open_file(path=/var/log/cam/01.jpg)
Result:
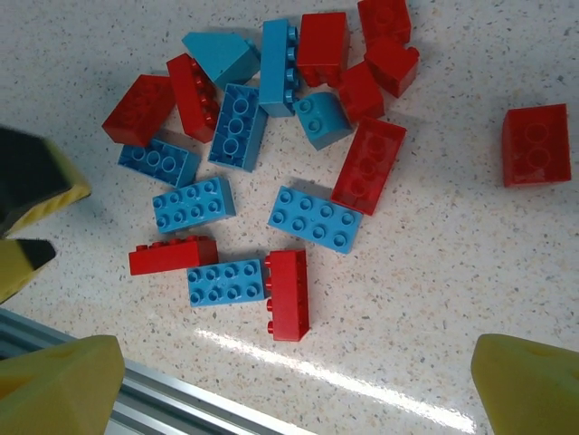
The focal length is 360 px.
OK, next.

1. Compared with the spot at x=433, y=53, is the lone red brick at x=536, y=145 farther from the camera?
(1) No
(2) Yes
(1) No
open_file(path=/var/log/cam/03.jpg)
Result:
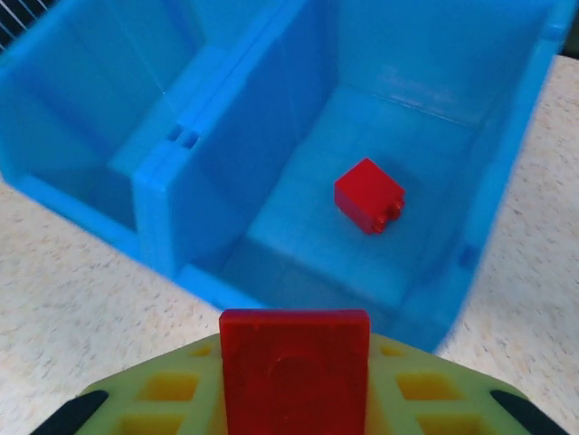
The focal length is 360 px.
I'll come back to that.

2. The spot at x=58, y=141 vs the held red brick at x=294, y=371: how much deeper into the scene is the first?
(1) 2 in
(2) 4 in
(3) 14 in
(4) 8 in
(4) 8 in
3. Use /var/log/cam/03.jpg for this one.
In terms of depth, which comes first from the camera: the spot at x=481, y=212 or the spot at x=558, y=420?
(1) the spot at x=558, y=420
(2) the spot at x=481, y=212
(2) the spot at x=481, y=212
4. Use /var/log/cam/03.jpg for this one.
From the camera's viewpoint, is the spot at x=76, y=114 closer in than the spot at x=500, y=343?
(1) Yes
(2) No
(2) No
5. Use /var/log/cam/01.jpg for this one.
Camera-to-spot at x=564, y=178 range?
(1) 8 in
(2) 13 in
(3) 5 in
(1) 8 in
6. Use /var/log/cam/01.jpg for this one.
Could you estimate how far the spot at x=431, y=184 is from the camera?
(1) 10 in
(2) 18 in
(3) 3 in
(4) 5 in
(1) 10 in
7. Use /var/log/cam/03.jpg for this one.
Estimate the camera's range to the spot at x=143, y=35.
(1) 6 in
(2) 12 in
(2) 12 in
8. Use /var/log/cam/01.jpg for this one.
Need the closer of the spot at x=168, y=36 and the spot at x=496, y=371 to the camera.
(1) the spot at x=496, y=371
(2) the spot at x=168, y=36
(1) the spot at x=496, y=371
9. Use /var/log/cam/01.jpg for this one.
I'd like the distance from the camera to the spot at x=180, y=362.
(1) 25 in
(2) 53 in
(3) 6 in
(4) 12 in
(4) 12 in
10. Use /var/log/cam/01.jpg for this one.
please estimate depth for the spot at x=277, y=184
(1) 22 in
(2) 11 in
(2) 11 in
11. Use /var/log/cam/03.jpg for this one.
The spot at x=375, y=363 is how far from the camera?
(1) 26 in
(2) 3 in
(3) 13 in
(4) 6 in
(2) 3 in
